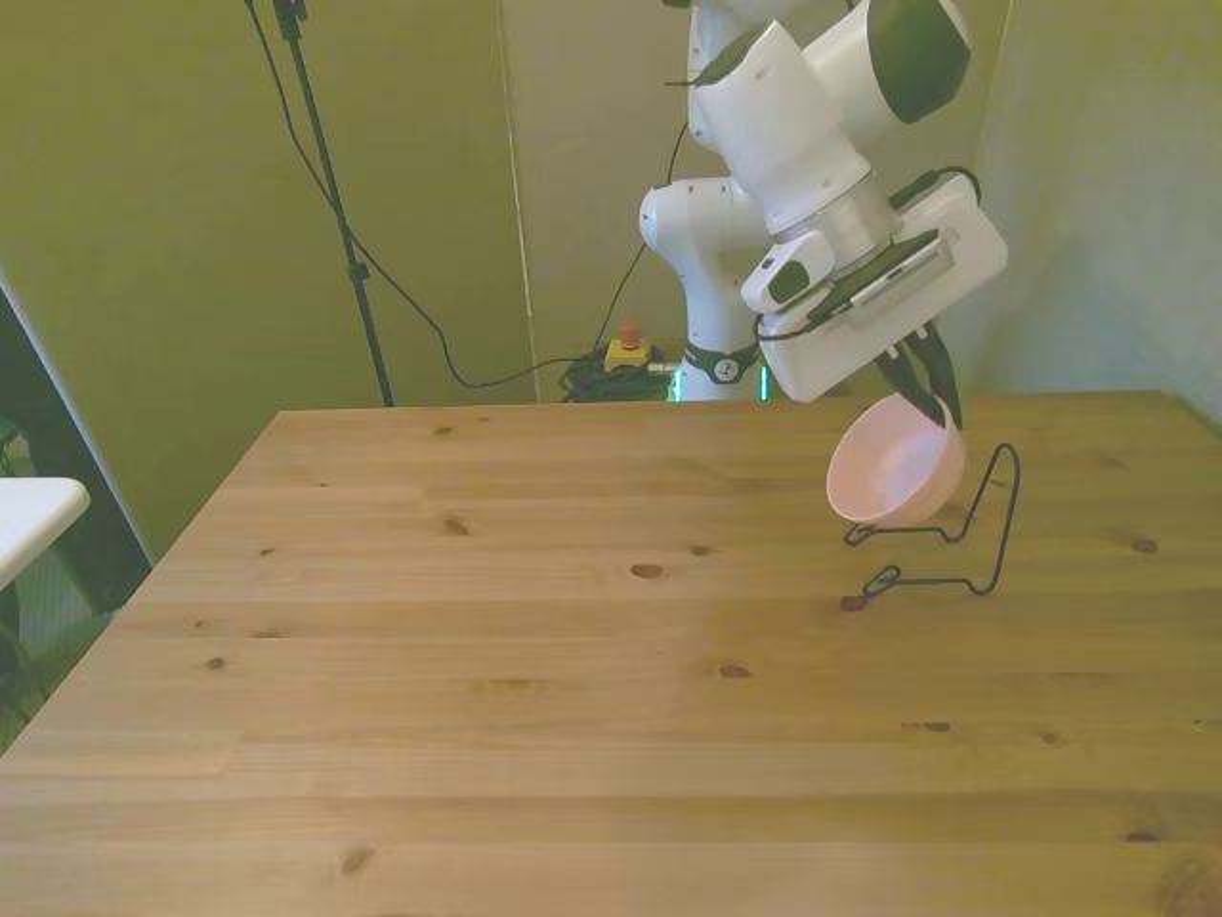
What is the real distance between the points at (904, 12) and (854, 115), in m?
0.072
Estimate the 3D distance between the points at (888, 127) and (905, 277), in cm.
11.8
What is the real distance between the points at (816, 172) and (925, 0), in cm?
14.1
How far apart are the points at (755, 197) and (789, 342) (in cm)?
11.2
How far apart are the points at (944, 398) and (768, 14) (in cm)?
41.8
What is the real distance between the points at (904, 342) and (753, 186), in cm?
17.4
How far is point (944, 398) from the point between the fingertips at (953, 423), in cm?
3.0
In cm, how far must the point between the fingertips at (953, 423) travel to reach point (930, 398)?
3.8
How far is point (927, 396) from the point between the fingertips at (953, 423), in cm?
4.1
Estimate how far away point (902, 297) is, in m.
0.584
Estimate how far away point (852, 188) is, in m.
0.544
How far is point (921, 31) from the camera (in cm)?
53.0
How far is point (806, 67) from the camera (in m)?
0.527
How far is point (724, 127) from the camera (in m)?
0.540
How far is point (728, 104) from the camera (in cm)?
52.9
